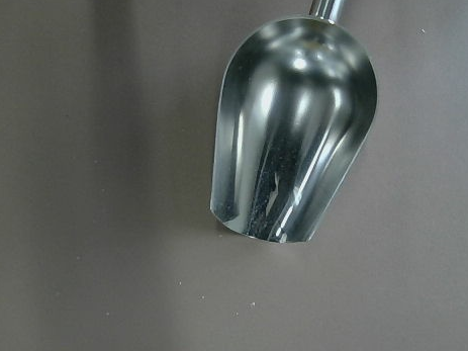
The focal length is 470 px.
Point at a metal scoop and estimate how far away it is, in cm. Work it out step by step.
Position in the image: (298, 100)
Edges: (222, 84), (375, 107)
Size in the image = √((375 − 222)² + (107 − 84)²) = 155 px
Real size ≈ 9.5 cm
Depth = focal length × real size ÷ size in the image = 470 × 9.5 ÷ 155 = 28.8 cm
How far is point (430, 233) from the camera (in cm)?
33.6
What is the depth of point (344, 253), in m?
0.333
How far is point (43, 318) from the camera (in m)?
0.322
